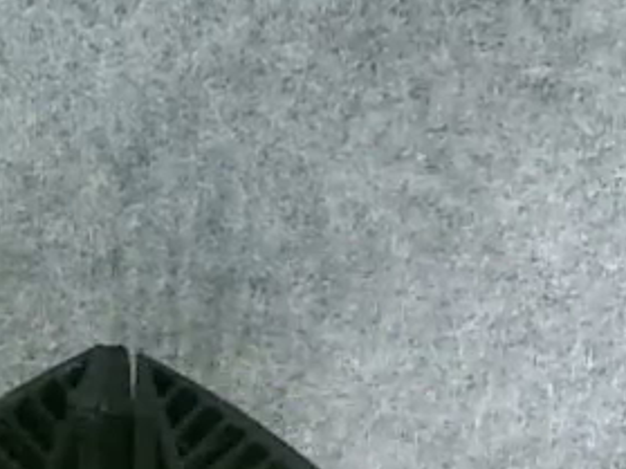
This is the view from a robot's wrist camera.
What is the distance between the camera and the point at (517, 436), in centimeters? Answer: 25.9
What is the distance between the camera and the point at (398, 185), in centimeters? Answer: 23.4
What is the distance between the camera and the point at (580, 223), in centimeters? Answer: 24.9
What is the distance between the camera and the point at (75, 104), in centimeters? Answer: 21.1
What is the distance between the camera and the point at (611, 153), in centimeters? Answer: 24.6
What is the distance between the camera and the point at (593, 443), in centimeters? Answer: 26.5
